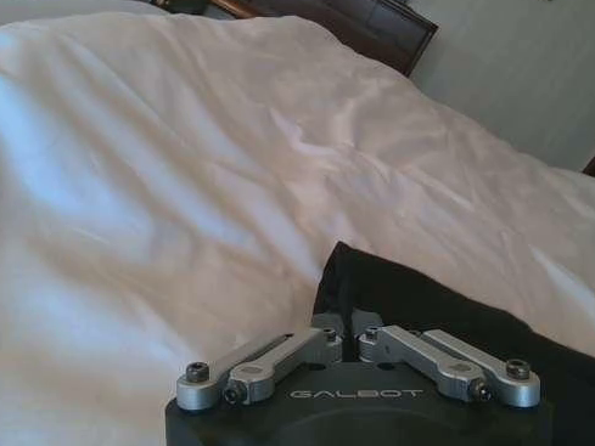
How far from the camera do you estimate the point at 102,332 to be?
0.199 metres

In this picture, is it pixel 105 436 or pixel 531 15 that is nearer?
pixel 105 436

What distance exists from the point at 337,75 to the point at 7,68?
786 mm

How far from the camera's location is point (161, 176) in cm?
29.7

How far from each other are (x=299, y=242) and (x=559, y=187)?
1.062 meters

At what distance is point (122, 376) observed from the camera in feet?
0.612

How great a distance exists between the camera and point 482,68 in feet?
10.908

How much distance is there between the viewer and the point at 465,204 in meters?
0.548

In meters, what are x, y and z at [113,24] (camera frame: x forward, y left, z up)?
(0.388, 0.148, 0.160)

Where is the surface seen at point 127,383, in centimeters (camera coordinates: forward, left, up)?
(18.5, 6.4, -6.1)

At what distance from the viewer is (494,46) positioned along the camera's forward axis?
3.256 m

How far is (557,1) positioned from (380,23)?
127.7 cm

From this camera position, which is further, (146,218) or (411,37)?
(411,37)

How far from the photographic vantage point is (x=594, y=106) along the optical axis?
330.4 cm

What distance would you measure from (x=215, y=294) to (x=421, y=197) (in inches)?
11.85

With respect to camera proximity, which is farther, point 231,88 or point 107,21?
point 231,88

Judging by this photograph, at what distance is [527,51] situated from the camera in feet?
10.611
